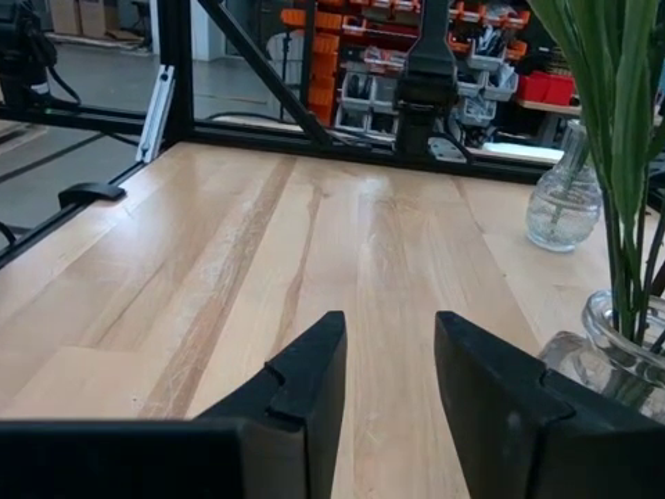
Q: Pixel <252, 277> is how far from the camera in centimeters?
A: About 37.7 cm
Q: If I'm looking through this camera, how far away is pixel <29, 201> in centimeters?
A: About 227.7 cm
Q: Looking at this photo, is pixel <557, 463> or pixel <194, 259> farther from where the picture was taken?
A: Pixel <194, 259>
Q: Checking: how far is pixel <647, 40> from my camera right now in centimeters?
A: About 8.9 cm
